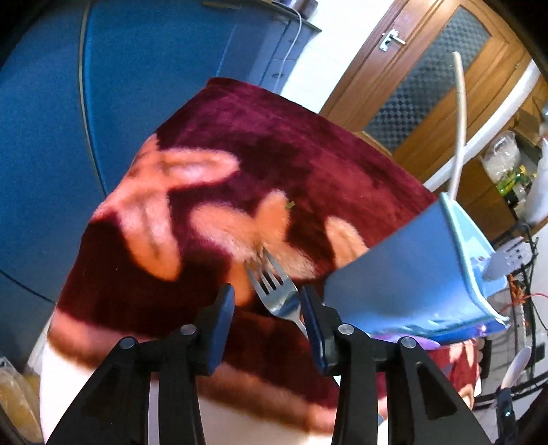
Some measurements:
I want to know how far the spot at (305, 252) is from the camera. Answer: roughly 16.5 cm
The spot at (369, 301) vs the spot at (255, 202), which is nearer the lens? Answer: the spot at (369, 301)
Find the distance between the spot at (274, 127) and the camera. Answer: roughly 23.3 cm
